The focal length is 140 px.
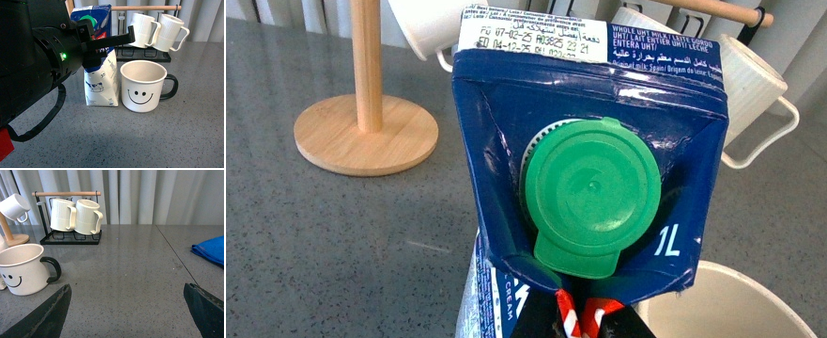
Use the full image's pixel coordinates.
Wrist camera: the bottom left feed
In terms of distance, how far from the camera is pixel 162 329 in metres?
0.24

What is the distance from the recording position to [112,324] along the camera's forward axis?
0.25 meters

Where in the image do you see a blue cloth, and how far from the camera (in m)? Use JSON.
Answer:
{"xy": [210, 250], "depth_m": 0.434}

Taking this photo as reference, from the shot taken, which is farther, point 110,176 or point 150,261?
point 110,176

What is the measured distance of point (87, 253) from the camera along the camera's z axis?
46.8 centimetres

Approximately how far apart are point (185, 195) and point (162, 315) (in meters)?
0.67

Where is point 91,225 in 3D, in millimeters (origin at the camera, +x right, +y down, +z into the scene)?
(-69, -103, 473)

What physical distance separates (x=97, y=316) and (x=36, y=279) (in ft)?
0.50

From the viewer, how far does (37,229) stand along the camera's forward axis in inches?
27.32

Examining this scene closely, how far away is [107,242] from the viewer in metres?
0.55

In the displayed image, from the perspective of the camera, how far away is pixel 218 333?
0.235 feet

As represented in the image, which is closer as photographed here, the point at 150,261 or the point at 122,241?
the point at 150,261

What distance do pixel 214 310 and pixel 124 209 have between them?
69.3 centimetres

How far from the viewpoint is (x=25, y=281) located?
28.2 centimetres

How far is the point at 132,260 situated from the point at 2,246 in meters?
0.35

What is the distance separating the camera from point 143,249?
19.32 inches

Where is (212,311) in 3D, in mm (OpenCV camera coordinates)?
(54, 30, 74)

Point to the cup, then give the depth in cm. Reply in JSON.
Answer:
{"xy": [22, 270], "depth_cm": 26.9}
